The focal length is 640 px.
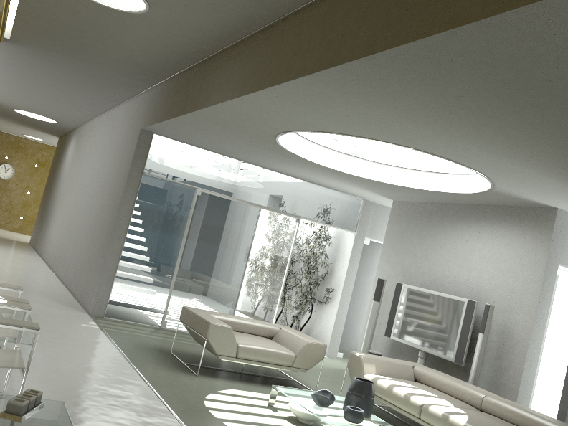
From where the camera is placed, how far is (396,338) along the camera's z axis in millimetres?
8685

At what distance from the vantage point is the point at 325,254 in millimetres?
11366

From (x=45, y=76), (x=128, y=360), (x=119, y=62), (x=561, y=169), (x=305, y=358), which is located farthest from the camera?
(x=45, y=76)

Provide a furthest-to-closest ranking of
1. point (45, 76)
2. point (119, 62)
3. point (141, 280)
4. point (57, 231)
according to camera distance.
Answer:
point (57, 231) → point (45, 76) → point (141, 280) → point (119, 62)

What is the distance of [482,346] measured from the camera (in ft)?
23.5

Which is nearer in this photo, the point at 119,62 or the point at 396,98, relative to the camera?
the point at 396,98

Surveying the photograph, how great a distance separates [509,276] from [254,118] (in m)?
3.59

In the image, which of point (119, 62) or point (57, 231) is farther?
point (57, 231)

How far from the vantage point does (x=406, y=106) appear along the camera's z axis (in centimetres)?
462

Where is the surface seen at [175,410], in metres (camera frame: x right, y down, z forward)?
(-0.88, 1.61, 5.20)

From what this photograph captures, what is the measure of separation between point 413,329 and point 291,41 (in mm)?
4854

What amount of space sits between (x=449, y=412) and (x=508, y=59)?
3.63 metres

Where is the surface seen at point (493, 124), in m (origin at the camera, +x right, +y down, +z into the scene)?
(1.49, -0.63, 4.53)

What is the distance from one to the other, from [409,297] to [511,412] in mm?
2780

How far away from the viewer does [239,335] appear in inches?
288

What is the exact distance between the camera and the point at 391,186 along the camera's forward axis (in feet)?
28.3

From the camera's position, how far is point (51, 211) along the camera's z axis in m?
16.0

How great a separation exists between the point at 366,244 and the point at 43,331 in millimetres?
5756

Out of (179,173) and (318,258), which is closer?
(179,173)

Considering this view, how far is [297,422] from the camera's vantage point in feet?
19.1

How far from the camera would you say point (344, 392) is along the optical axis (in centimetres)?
780

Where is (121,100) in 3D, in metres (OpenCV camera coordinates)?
(-2.71, -1.88, 10.62)

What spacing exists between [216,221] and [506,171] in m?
4.77
